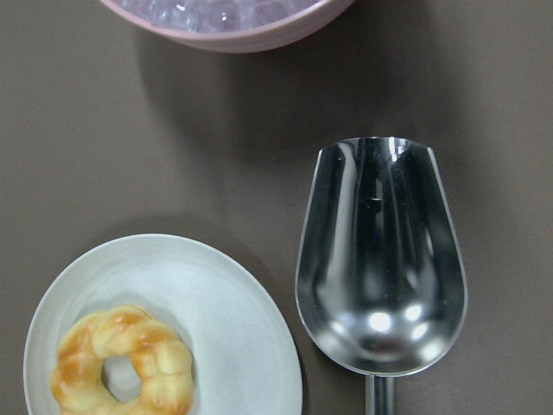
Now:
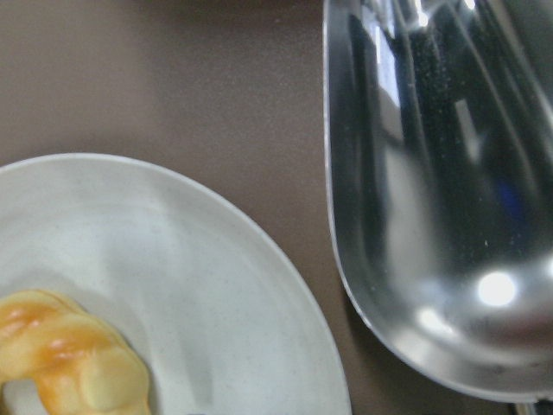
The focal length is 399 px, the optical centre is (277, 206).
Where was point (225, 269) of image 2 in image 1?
[237, 299]
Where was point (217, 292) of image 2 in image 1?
[232, 312]
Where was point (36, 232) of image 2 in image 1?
[129, 271]
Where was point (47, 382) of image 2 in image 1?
[138, 357]
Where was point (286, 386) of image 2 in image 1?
[269, 368]
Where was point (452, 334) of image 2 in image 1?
[354, 343]
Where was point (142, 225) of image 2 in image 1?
[191, 270]
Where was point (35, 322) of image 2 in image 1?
[132, 325]
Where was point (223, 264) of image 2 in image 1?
[237, 296]
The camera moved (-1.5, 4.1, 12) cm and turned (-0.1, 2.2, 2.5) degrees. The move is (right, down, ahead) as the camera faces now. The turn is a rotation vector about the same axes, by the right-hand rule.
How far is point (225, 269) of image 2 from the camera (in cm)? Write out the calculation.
Match in image 1: (237, 299)
Lens distortion: small
With the camera's turn undone = (237, 299) rotated by (0.1, -2.2, -2.5) degrees = (226, 301)
Shift in y = 301 - 269 = 32 px
Pixels from centre = 301 - 206 = 95 px
Depth = (focal length × move down - pixels from centre × move ahead) / shift = (399 × 4.1 - 95 × 12) / 32 = (1635.9 - 1140) / 32 = 495.9 / 32 = 15.5 cm
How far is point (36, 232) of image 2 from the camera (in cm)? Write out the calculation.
Match in image 1: (129, 271)
Lens distortion: small
With the camera's turn undone = (129, 271) rotated by (0.1, -2.2, -2.5) degrees = (114, 278)
Shift in x = 114 - 36 = 78 px
Pixels from centre = 114 - 277 = -163 px
Depth = (focal length × move right - pixels from centre × move ahead) / shift = (399 × (-1.5) - (-163) × 12) / 78 = (-598.5 - (-1956)) / 78 = 1357.5 / 78 = 17.4 cm
